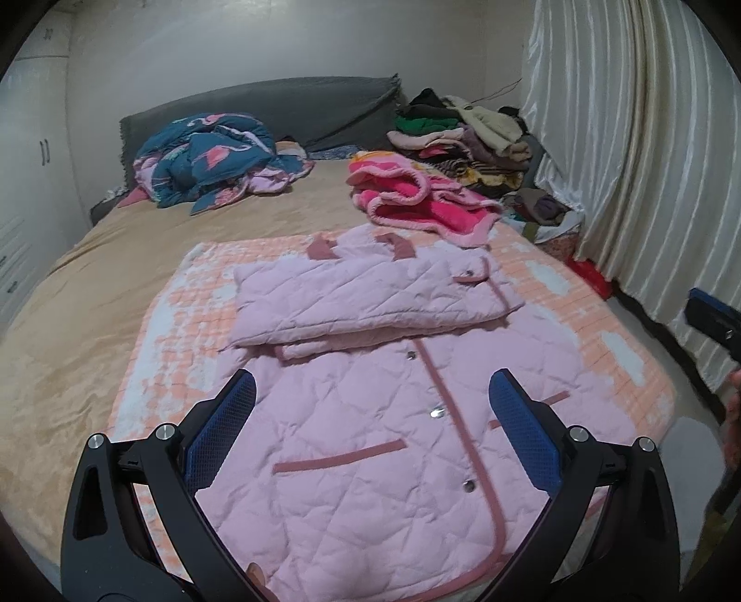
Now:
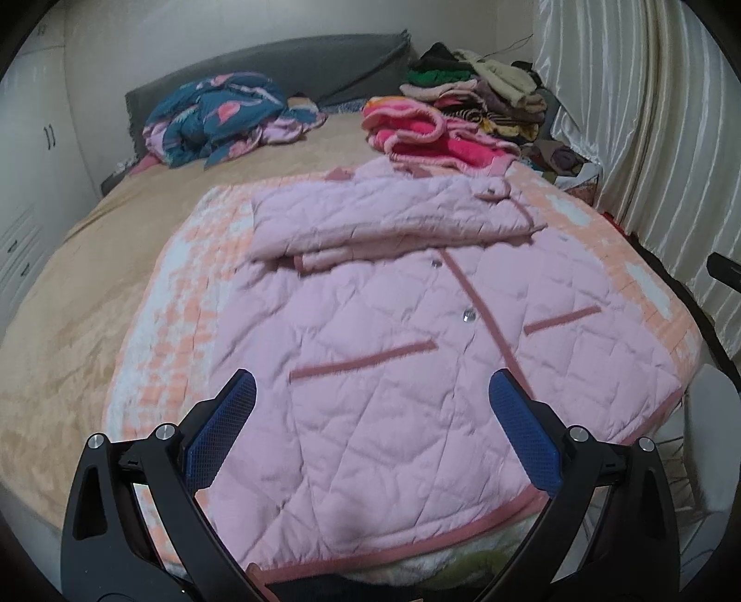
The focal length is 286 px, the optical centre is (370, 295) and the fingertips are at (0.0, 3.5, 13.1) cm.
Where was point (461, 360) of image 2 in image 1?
[427, 457]
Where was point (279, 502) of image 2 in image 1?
[269, 571]
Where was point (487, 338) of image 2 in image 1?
[453, 435]
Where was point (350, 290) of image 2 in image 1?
[328, 384]
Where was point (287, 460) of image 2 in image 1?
[274, 539]
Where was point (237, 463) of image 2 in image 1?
[230, 540]
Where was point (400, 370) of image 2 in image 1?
[371, 469]
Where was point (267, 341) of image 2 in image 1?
[252, 433]
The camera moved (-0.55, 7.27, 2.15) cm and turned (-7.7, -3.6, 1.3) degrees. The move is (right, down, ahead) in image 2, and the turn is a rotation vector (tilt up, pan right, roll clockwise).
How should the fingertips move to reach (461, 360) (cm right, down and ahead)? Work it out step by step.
Same point in image 1: (427, 457)
Lens distortion: too large to triangulate
Depth by eye ≈ 25.8 cm
Right of the camera ≈ 8.7 cm
Down from the camera ≈ 6.2 cm
Offset = (right, down, depth) − fingertips = (8.7, 6.2, 25.8) − (0.0, 3.5, 13.1) = (8.7, 2.7, 12.7) cm
Between the fingers? no
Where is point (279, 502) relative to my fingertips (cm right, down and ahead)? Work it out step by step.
Same point in image 1: (269, 571)
Lens distortion: too large to triangulate
Depth by eye ≈ 17.4 cm
Right of the camera ≈ -7.3 cm
Down from the camera ≈ 16.5 cm
Offset = (right, down, depth) − fingertips = (-7.3, 16.5, 17.4) − (0.0, 3.5, 13.1) = (-7.3, 13.0, 4.3) cm
Between the fingers? no
